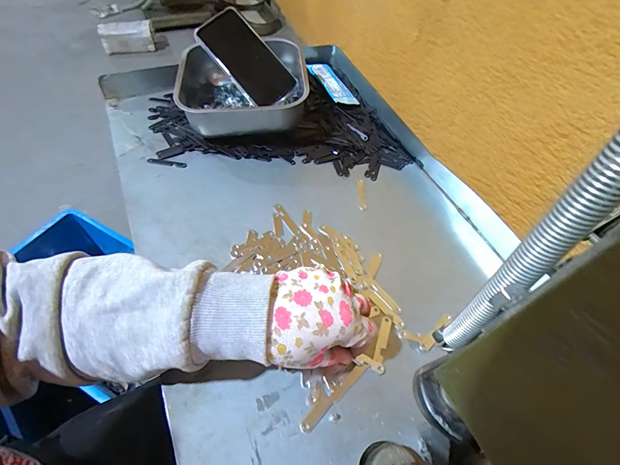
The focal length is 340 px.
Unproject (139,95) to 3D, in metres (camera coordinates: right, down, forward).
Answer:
(-0.270, -0.217, 0.544)

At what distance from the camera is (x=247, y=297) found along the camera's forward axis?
0.838ft

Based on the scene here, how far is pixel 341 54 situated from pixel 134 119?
37.3 centimetres

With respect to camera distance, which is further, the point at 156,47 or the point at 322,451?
the point at 156,47

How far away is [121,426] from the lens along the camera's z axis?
0.43 metres

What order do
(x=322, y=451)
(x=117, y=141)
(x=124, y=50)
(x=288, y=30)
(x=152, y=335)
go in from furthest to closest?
(x=288, y=30), (x=124, y=50), (x=117, y=141), (x=322, y=451), (x=152, y=335)

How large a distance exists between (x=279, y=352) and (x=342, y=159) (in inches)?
12.43

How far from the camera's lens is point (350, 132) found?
0.51 metres

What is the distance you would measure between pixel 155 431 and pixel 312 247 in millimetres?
306

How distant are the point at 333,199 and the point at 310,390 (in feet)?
0.77

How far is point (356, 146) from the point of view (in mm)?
506

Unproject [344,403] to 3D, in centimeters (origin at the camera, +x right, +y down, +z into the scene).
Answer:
(3.1, 15.4, 30.8)

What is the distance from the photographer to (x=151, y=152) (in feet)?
1.58

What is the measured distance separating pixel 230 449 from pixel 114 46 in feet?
7.87

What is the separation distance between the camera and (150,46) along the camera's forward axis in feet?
6.79

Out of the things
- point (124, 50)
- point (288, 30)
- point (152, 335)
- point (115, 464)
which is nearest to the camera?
point (152, 335)

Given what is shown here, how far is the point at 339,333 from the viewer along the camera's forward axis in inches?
10.17

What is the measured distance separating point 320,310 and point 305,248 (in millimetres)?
148

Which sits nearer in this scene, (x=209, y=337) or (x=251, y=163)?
(x=209, y=337)

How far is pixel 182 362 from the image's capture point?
0.24m

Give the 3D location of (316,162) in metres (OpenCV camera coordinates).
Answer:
(0.010, -0.100, 0.489)

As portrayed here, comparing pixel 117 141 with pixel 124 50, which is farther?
pixel 124 50

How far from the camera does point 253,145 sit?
48.6 cm
